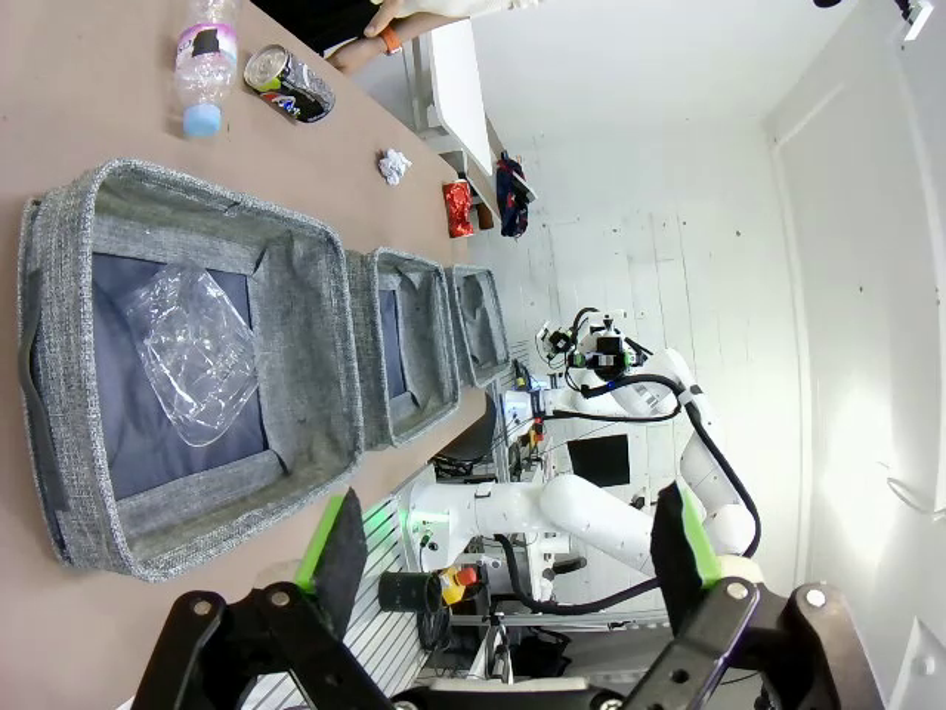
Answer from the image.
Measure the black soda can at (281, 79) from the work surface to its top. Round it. ~5 cm
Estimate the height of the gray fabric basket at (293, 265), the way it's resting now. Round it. ~9 cm
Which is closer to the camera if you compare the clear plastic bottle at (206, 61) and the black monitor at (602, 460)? The clear plastic bottle
